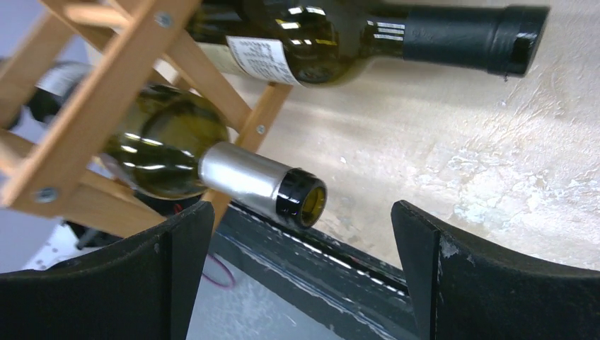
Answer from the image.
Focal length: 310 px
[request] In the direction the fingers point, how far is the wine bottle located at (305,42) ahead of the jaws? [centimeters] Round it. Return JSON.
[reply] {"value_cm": 8}
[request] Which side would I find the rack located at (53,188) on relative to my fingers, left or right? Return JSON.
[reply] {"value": "left"}
